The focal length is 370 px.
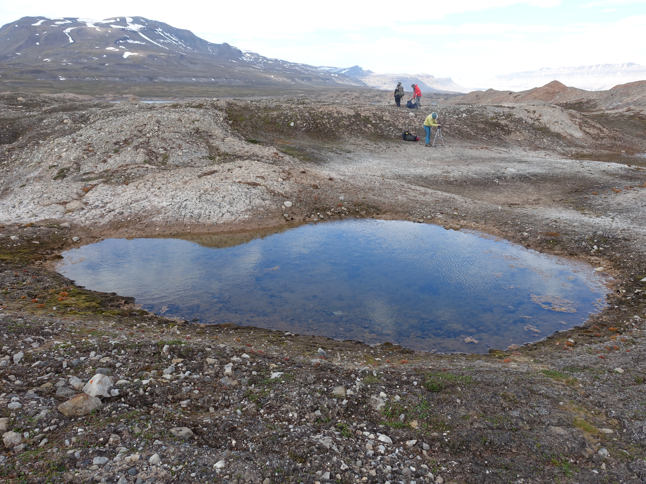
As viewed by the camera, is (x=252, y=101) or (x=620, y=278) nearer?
(x=620, y=278)

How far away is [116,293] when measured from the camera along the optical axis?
11.1 meters

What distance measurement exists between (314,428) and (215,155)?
21348 mm

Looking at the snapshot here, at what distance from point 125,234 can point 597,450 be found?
16115mm

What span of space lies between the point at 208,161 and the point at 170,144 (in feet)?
9.94

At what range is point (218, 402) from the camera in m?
6.13

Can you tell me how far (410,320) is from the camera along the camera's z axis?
403 inches

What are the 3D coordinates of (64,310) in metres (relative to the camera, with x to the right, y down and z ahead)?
(-6.69, 1.78, 9.47)

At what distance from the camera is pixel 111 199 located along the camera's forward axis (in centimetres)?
1730

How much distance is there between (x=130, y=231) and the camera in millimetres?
15531

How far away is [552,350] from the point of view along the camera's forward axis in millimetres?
8768

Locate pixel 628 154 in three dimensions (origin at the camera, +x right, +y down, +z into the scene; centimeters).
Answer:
(2682, -770, 3318)

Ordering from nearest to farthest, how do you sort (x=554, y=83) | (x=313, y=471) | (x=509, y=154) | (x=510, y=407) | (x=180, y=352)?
1. (x=313, y=471)
2. (x=510, y=407)
3. (x=180, y=352)
4. (x=509, y=154)
5. (x=554, y=83)

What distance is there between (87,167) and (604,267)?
24719 mm

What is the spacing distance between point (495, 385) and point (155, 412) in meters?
5.81

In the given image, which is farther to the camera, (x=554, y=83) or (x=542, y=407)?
(x=554, y=83)

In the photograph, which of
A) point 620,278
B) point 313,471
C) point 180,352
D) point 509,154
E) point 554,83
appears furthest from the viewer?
point 554,83

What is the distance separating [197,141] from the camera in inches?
982

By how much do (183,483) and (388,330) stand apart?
6.41 metres

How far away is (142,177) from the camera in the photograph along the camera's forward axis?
19433 millimetres

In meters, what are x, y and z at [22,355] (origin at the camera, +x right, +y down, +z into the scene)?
(-5.39, 2.04, 6.54)

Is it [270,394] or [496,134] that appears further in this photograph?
[496,134]

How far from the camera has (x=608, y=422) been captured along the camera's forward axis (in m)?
5.91
